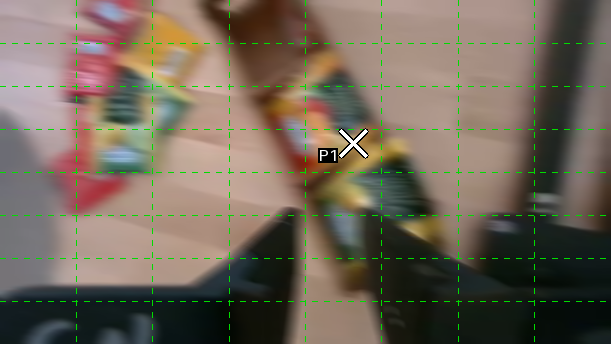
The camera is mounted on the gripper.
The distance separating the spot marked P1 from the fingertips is 113 mm.
